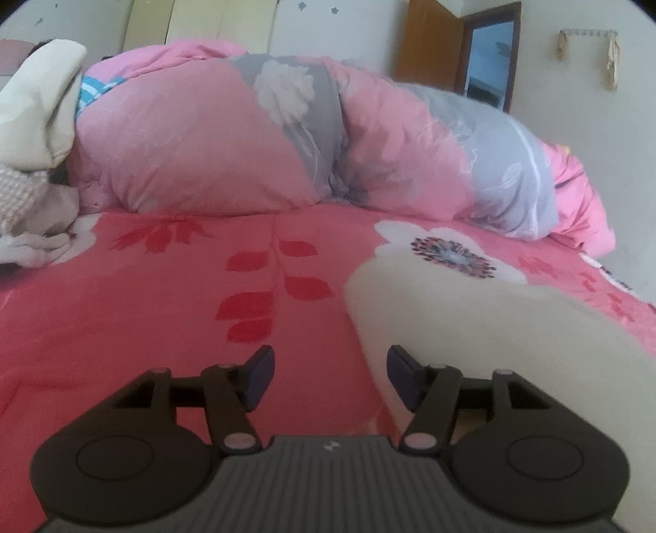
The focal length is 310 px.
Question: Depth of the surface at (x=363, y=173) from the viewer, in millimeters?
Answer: 479 mm

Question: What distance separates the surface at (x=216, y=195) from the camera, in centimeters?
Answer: 38.5 cm

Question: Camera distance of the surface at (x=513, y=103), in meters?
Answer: 1.577 m

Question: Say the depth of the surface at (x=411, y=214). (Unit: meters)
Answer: 0.528 m

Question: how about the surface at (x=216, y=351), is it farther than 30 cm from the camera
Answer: nope

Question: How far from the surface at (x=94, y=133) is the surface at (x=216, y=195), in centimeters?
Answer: 21.7 cm

